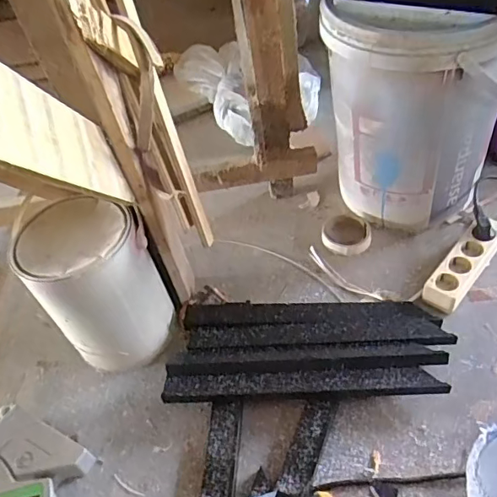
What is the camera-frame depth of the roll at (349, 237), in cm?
96.9
